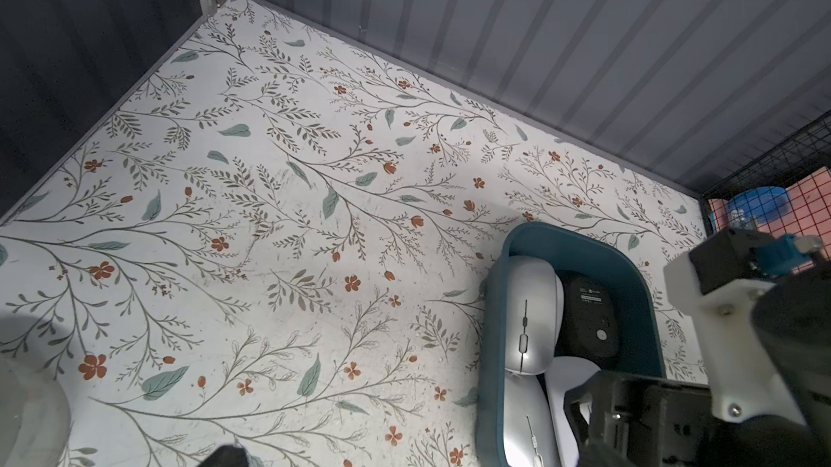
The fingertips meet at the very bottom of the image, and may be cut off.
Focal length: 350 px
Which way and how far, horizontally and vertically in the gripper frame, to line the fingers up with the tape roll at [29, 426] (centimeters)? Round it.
23cm to the left / 9cm down
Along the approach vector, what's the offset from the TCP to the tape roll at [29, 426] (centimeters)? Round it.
9cm
